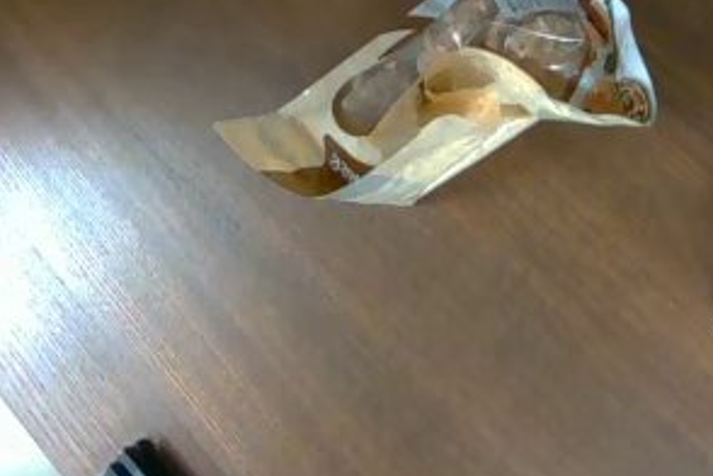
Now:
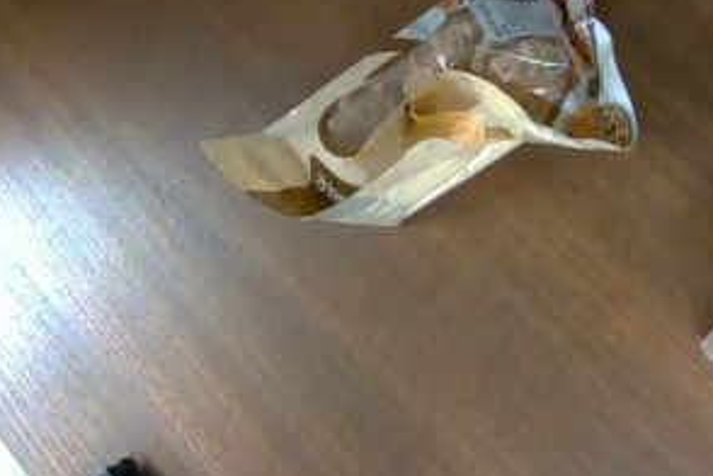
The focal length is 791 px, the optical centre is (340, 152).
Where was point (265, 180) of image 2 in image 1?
[279, 161]
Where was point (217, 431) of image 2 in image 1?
[233, 411]
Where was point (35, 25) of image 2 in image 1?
[46, 8]
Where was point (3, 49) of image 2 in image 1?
[15, 33]
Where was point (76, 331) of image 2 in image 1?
[92, 314]
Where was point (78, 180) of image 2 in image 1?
[92, 163]
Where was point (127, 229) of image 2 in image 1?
[141, 211]
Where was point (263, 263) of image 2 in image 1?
[277, 244]
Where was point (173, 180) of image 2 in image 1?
[187, 162]
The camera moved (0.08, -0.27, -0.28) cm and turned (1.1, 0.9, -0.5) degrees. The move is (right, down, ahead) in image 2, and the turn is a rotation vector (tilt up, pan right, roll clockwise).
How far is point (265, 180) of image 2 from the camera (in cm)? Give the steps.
In image 1: (279, 161)
Lens distortion: small
Corrected for the turn = (279, 161) rotated by (-1.1, -0.9, 0.5) degrees = (266, 176)
Parallax in y = 176 - 180 = -4 px, too small to triangulate
Depth by eye: about 39.7 cm
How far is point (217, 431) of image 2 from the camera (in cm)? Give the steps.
In image 1: (233, 411)
Lens distortion: small
Corrected for the turn = (233, 411) rotated by (-1.1, -0.9, 0.5) degrees = (217, 428)
Parallax in y = 428 - 431 = -3 px, too small to triangulate
Depth by eye: about 44.1 cm
